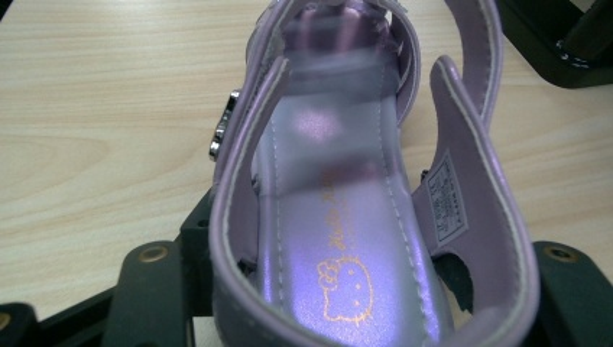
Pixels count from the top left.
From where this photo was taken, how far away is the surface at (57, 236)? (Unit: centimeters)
~11.0 cm
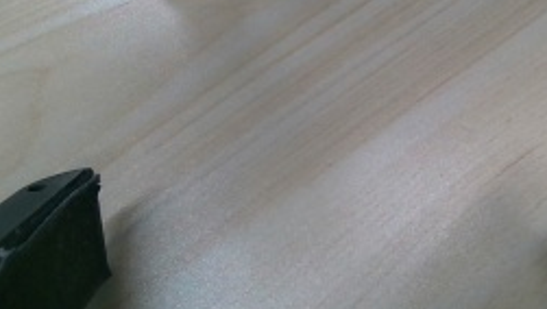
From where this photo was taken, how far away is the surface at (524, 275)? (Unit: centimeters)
~9.7 cm
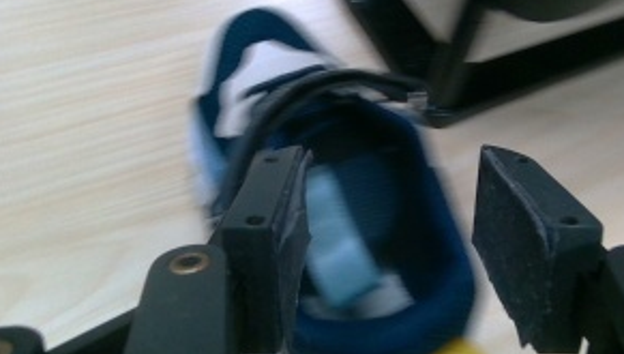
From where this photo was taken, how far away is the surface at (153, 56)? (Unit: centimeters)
~28.5 cm
